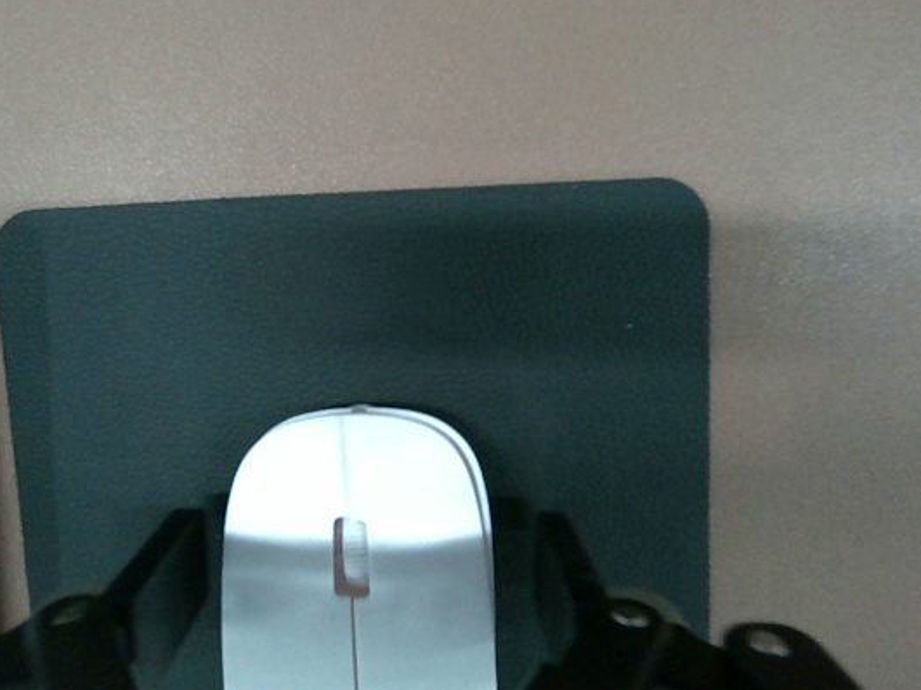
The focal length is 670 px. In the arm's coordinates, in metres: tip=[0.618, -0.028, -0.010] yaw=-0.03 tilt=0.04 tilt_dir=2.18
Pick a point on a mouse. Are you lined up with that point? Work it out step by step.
Mouse: at (358, 559)
Going straight down, the gripper lands at: (369, 559)
Offset right in the image ≈ 0.001 m
Offset up in the image ≈ 0.012 m
Image right, in the arm's axes = (cos(yaw), sin(yaw)) = (cos(-0.03), sin(-0.03)) = (1.000, -0.030)
Image up, in the arm's axes = (-sin(yaw), cos(yaw)) = (0.030, 1.000)
Move = offset right × image right + offset up × image up = 0.001 × (1.000, -0.030) + 0.012 × (0.030, 1.000) = (0.001, 0.012) m
Target = tip + move = (0.618, -0.028) + (0.001, 0.012) = (0.619, -0.016) m
Length of the move = √(0.001² + 0.012²) = 0.012 m
Lined up (within 0.02 m)? 0.012 < 0.02, so yes
